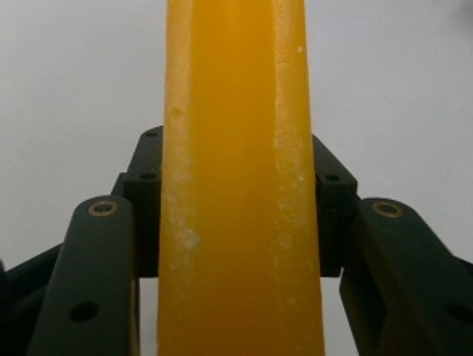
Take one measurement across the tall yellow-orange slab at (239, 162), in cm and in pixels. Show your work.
Real span ≈ 3.3 cm
Edge pixels: (163, 162), (312, 162)
Apparent span = 312 − 163 = 149 px
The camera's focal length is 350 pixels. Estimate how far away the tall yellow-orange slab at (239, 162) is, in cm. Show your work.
Distance from the camera = focal length × real span / apparent span = 350 × 3.3 / 149 = 7.8 cm
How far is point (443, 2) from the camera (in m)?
0.232
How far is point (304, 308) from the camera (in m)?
0.068
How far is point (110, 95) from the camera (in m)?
0.194
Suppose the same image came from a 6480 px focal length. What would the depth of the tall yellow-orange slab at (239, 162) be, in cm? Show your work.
Distance from the camera = focal length × real span / apparent span = 6480 × 3.3 / 149 = 143.5 cm
